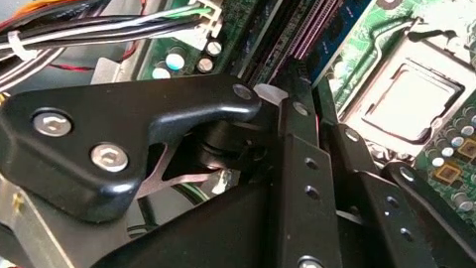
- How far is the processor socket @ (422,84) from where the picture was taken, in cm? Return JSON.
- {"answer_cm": 18.1}
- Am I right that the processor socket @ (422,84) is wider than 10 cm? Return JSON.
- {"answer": false}
